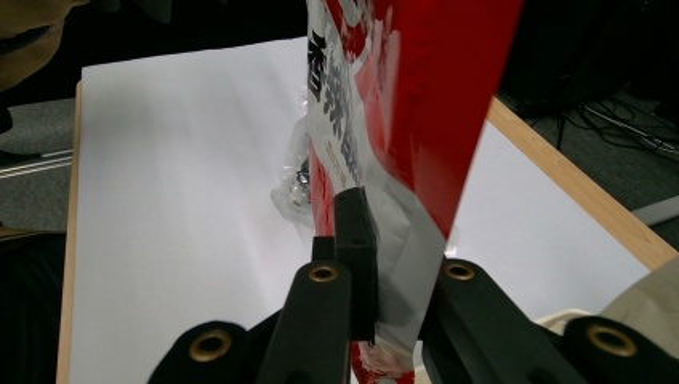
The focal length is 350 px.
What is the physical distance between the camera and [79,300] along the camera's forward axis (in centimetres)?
29.1

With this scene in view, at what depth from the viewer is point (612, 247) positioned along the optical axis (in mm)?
356

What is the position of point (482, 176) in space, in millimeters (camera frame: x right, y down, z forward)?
(169, -18, 410)

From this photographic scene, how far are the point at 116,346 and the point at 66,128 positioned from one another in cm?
142.2

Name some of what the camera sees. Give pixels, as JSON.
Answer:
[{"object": "red bag", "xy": [417, 96]}]

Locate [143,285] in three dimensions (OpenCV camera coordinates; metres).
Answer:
(-0.170, 0.082, 0.301)

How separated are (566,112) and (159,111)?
1.798m

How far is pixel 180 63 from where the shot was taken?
0.523 metres

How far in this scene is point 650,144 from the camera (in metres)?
1.541

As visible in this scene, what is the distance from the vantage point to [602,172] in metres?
1.409

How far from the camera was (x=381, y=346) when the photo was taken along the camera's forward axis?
82 millimetres

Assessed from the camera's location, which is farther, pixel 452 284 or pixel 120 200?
pixel 120 200

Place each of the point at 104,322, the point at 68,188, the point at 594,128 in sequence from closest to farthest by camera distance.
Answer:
the point at 104,322, the point at 68,188, the point at 594,128

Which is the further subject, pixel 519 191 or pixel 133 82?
pixel 133 82

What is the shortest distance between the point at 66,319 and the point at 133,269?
59 millimetres

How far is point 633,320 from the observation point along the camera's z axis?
0.726 ft

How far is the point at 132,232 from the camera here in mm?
334

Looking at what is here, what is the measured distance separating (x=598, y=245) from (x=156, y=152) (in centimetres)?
49.2
